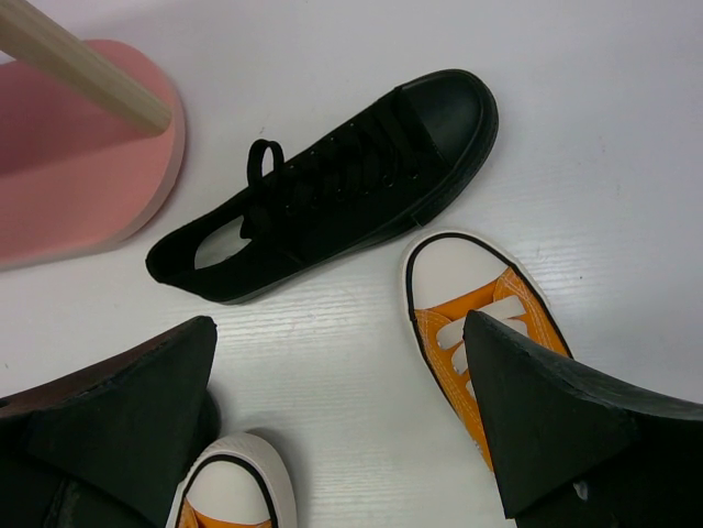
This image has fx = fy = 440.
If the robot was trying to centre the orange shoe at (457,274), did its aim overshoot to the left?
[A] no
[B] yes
B
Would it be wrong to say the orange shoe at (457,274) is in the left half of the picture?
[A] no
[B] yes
B
